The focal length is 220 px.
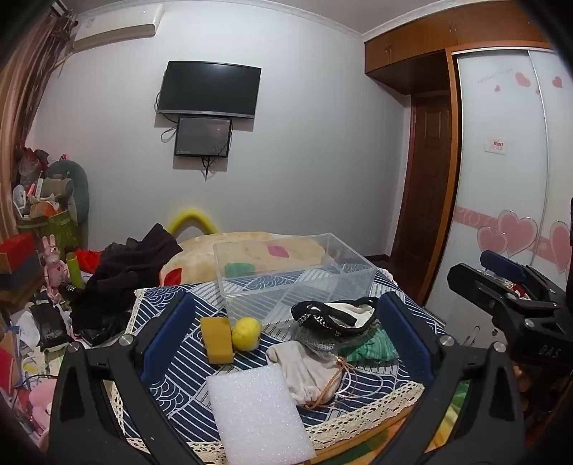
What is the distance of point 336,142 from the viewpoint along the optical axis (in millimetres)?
1808

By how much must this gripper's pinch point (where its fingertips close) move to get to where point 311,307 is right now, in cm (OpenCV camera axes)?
(3.2, 6.4, 14.4)

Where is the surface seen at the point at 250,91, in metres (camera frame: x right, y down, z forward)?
(-0.268, -1.026, 1.366)

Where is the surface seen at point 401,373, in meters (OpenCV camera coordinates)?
(0.158, 0.197, 0.227)

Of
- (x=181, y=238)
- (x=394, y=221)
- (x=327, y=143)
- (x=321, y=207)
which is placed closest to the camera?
(x=181, y=238)

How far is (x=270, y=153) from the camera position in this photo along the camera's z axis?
163.5 cm

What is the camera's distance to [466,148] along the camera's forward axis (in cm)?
96.7

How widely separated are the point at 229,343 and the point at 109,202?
165.2 centimetres

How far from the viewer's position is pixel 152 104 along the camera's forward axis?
1176 mm

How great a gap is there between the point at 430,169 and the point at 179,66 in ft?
7.827

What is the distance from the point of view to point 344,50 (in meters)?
1.544

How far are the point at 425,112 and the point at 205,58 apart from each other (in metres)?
2.166

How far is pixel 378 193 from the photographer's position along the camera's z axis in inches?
84.88

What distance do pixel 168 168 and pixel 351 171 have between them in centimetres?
156.7

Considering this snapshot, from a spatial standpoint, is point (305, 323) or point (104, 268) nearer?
point (305, 323)

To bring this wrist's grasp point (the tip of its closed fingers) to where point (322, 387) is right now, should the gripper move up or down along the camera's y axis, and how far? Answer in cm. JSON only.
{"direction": "down", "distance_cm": 13.4}

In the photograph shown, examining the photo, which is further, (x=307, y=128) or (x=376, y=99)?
(x=376, y=99)

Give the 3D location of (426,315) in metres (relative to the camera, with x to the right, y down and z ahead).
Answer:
(0.268, 0.162, 0.337)

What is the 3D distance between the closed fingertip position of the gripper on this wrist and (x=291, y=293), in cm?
17.9

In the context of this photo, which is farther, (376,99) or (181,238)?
(376,99)

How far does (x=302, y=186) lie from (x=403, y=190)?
122.1cm

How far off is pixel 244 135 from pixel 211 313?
1480 millimetres

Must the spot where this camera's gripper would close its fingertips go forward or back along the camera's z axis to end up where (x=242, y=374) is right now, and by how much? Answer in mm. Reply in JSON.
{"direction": "forward", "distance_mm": 52}

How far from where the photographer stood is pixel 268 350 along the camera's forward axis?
254 millimetres

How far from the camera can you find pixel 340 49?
152.9cm

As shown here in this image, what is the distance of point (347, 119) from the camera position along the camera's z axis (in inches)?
70.11

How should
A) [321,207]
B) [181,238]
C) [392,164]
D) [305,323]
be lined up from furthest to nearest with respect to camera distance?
[392,164]
[321,207]
[181,238]
[305,323]
